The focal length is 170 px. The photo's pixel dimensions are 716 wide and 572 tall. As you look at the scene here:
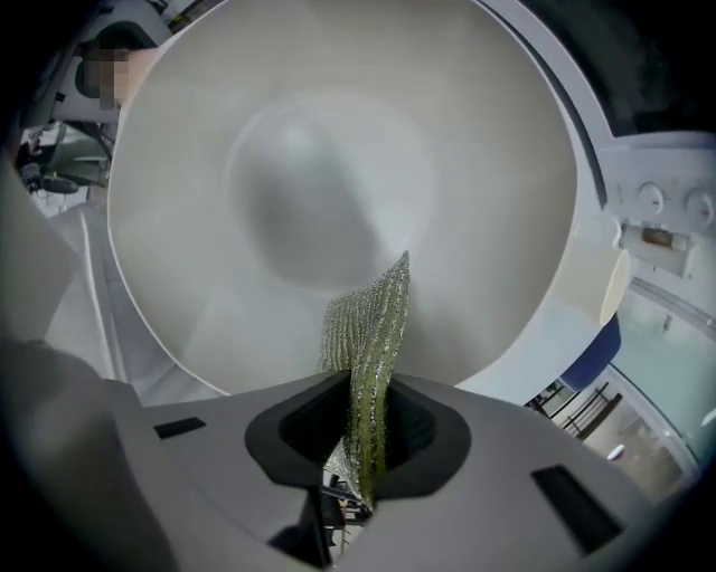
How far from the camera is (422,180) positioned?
12.5cm

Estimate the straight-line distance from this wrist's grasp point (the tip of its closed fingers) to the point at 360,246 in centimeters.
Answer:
10.0

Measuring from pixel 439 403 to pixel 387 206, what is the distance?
0.144 metres

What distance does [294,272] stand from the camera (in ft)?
0.524

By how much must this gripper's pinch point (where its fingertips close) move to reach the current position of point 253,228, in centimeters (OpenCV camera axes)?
(-9.9, -10.9, 3.8)

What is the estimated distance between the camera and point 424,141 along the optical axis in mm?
113

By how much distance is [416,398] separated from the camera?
0.218ft

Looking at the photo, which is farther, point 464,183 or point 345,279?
point 345,279

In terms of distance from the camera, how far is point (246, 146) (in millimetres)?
115

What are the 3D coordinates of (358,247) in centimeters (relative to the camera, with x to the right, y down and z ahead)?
(-0.3, -3.5, 15.3)

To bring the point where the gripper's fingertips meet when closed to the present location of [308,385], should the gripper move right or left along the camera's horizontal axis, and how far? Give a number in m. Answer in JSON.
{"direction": "left", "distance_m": 0.022}

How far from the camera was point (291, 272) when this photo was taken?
160 millimetres

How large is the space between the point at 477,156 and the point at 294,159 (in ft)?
0.492

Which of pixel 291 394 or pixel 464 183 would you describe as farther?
pixel 464 183

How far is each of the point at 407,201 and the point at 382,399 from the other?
14.7 centimetres

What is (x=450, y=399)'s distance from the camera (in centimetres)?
6.2

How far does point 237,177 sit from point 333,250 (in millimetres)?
121

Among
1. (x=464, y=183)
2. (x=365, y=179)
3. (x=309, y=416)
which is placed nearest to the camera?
(x=309, y=416)

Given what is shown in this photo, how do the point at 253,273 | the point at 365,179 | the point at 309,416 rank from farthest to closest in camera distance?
the point at 253,273 → the point at 365,179 → the point at 309,416

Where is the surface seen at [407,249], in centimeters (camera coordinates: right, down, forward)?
(4.1, -3.3, 15.0)

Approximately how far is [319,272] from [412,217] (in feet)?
0.324

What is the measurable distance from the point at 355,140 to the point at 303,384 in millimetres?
184

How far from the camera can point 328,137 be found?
0.119 meters

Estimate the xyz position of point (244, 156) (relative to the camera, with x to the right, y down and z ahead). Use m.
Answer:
(-0.111, -0.122, 0.118)

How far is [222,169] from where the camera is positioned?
4.64 inches

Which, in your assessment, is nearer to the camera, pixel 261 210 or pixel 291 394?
pixel 291 394

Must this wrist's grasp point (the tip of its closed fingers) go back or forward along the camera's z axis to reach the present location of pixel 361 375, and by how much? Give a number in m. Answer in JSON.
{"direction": "back", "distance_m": 0.021}
